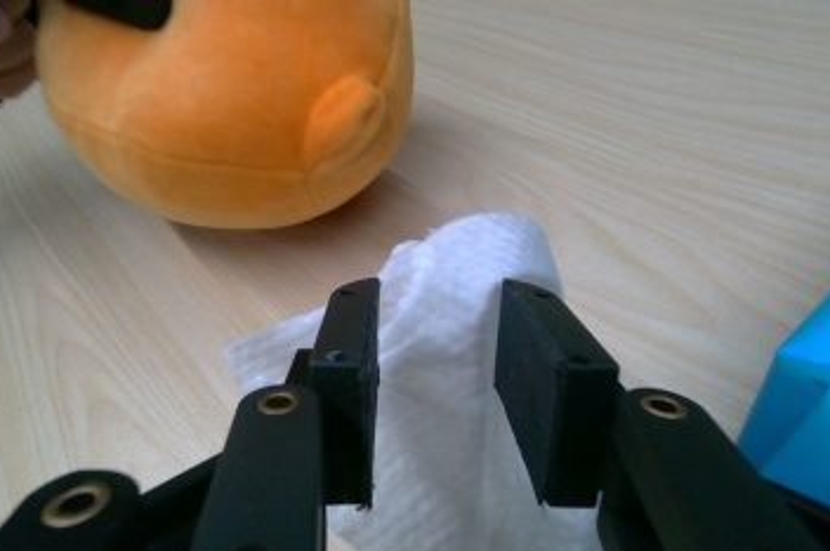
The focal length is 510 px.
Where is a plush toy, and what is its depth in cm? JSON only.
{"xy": [232, 111], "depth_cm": 16.9}
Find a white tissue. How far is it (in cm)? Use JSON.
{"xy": [449, 420], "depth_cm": 9.9}
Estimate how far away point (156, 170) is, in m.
0.18
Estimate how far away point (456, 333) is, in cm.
9.8
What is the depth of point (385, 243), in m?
0.22
